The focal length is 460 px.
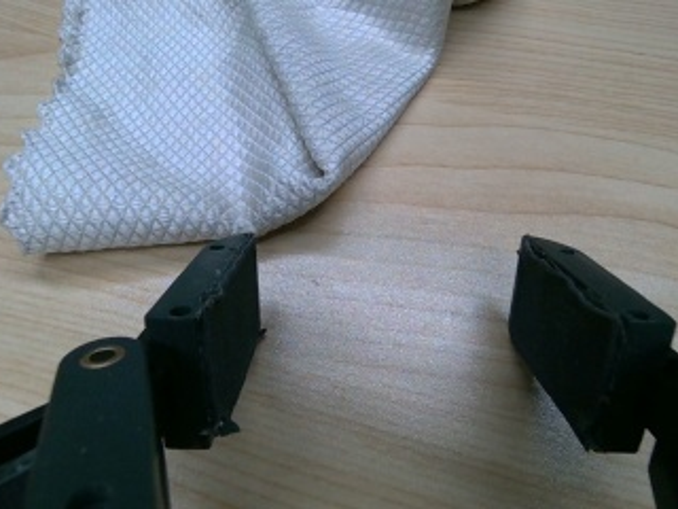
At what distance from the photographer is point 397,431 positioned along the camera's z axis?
9.6 centimetres

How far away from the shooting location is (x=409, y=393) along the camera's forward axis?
10.0cm

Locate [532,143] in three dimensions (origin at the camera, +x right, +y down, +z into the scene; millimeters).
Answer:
(57, -33, 134)

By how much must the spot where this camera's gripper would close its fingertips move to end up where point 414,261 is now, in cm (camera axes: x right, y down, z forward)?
(0.8, -0.5, 0.4)

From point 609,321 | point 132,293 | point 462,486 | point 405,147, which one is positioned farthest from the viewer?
point 405,147

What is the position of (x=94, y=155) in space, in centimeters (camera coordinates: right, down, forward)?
(-6.2, -2.5, 11.8)

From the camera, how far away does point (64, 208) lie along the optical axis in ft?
0.350

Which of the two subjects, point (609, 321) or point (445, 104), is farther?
point (445, 104)

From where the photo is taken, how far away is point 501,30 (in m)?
0.160

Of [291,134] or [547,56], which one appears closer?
[291,134]

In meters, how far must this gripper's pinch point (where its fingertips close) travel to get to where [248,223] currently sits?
0.037

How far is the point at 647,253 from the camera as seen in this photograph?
0.116 metres

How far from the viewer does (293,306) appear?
0.110m

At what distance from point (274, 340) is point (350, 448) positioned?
0.029 m

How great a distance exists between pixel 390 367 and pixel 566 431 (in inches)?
1.54

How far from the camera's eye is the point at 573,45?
15.6 centimetres

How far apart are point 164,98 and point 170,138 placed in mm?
17

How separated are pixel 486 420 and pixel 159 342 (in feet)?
0.226

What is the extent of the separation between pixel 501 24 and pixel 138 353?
0.528 feet

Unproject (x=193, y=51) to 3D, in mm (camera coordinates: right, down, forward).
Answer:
(-46, -65, 148)

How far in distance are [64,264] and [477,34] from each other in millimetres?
147

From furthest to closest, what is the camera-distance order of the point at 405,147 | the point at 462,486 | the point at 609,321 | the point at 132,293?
the point at 405,147, the point at 132,293, the point at 462,486, the point at 609,321

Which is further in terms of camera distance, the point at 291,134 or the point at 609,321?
the point at 291,134

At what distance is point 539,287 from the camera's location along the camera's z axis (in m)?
0.082

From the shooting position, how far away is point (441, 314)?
0.109 m

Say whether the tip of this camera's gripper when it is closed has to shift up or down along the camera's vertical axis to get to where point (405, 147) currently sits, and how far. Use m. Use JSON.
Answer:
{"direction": "up", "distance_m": 0.038}

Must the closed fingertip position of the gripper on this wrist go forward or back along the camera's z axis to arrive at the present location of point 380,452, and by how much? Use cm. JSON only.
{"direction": "back", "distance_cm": 1.8}
